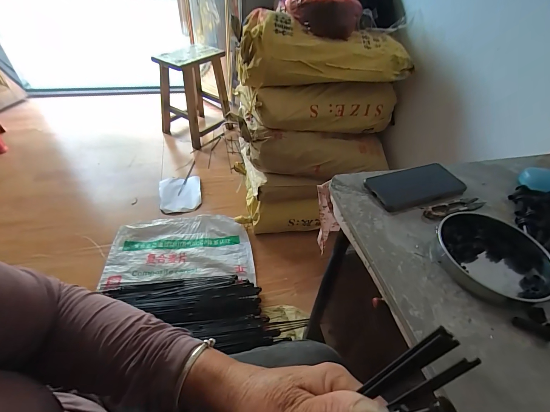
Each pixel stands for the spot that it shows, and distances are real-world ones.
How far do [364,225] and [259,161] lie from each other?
840 millimetres

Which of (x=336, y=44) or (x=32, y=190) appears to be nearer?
(x=336, y=44)

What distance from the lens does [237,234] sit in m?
1.42

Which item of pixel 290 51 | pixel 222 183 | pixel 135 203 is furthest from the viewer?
pixel 222 183

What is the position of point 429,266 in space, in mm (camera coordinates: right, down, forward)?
(210, 82, 392)

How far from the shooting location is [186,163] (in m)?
2.04

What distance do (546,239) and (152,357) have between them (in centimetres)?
53.8

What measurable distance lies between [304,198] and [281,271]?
1.157 feet

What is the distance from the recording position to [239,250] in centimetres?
135.9

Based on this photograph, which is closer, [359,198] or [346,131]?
[359,198]

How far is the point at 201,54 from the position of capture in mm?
1971

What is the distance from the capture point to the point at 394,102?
1269 millimetres

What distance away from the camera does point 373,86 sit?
116.4 centimetres

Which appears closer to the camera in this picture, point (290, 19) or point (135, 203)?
point (290, 19)

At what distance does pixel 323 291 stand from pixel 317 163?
0.69 metres

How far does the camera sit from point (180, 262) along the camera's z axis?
1297 millimetres

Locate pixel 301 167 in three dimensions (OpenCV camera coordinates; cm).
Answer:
(11.3, -16.7, 124.6)

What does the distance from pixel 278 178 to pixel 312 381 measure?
1.12 meters

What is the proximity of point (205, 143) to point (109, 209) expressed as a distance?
0.83 meters

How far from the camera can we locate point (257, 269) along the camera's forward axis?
4.257ft

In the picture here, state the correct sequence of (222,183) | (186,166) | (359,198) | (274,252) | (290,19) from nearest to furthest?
(359,198) → (290,19) → (274,252) → (222,183) → (186,166)

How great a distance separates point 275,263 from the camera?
133.9cm

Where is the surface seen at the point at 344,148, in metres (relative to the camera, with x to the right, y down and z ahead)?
(0.308, -0.253, 1.275)
